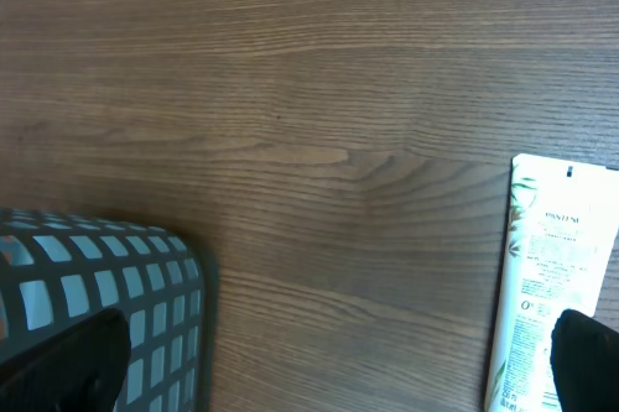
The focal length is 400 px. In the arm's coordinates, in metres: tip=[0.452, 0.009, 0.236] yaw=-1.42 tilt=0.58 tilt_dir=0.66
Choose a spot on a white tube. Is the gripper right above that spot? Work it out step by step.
White tube: at (571, 194)
Going straight down, the gripper lands at: (423, 246)
Gap right in the picture ≈ 0.103 m
Gap up in the picture ≈ 0.041 m
Picture right, in the arm's axes = (cos(yaw), sin(yaw)) = (cos(-1.42), sin(-1.42)) = (0.150, -0.989)
Picture up, in the arm's axes = (-sin(yaw), cos(yaw)) = (0.989, 0.150)
Move = gap right × picture right + gap up × picture up = 0.103 × (0.150, -0.989) + 0.041 × (0.989, 0.150) = (0.056, -0.096) m
New position = tip + move = (0.452, 0.009) + (0.056, -0.096) = (0.508, -0.087) m
Distance to move = √(0.056² + (-0.096)²) = 0.111 m
Lined up (within 0.02 m)? 0.111 ≥ 0.02, so no
